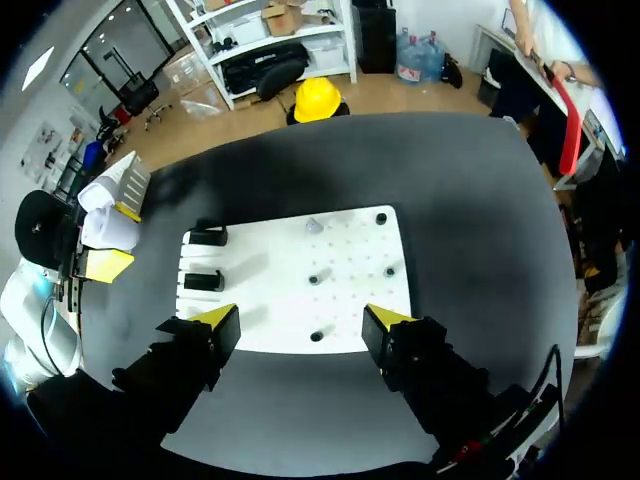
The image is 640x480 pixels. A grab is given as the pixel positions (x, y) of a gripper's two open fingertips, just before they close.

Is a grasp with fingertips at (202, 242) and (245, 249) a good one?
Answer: No

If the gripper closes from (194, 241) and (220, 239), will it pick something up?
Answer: No

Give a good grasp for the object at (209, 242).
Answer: [[210, 256], [213, 225]]

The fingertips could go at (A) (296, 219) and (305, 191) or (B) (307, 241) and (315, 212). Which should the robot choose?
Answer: B

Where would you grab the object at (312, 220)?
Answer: [[310, 239], [317, 214]]

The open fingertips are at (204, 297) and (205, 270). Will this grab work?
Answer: Yes

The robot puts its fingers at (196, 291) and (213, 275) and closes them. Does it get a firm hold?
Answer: No

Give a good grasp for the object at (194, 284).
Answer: [[207, 299], [209, 268]]

